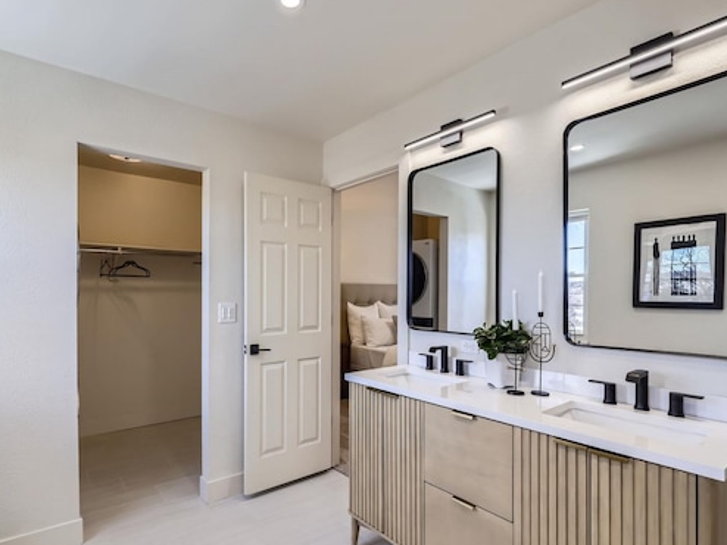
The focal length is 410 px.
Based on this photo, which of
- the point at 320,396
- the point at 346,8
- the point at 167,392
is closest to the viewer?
the point at 346,8

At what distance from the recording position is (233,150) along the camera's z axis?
9.07 feet

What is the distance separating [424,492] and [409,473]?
100 mm

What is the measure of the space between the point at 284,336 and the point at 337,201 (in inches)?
44.9

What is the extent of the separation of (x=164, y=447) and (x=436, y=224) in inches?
116

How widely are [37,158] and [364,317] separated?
3427 mm

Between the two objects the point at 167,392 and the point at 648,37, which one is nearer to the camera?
the point at 648,37

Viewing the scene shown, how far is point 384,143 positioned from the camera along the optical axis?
2794 mm

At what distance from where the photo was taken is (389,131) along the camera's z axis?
9.09ft

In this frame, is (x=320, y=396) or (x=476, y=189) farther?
(x=320, y=396)

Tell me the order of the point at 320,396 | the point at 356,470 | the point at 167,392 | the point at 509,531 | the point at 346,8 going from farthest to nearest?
the point at 167,392 > the point at 320,396 > the point at 356,470 > the point at 346,8 > the point at 509,531

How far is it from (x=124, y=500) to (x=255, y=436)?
36.0 inches

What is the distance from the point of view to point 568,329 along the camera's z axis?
1885mm

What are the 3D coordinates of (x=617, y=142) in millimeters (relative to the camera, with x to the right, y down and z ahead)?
(1012, -519, 1820)

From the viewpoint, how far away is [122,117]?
2293 mm

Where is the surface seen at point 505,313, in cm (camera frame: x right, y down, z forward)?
(69, 21, 211)

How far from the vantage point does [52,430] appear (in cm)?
196

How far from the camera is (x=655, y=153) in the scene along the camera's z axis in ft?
5.68

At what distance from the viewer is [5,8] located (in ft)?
5.40

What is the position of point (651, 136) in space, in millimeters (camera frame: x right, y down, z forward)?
(1091, -515, 1743)

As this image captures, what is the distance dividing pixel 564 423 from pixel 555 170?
112cm

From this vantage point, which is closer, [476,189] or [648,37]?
[648,37]

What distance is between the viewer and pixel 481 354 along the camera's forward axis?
87.6 inches
